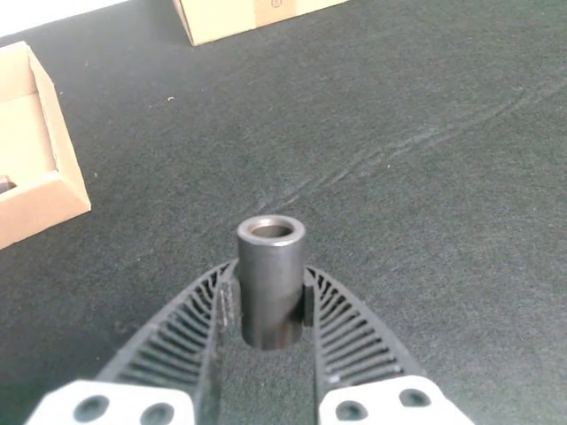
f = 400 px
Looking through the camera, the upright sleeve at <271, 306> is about twelve centimetres away.
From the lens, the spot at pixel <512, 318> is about twenty-two centimetres away.
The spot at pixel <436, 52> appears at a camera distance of thirty-five centimetres.
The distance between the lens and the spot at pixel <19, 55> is thirty-one centimetres.
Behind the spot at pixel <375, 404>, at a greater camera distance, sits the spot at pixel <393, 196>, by twenty centimetres.
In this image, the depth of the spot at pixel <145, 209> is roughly twenty-eight centimetres.
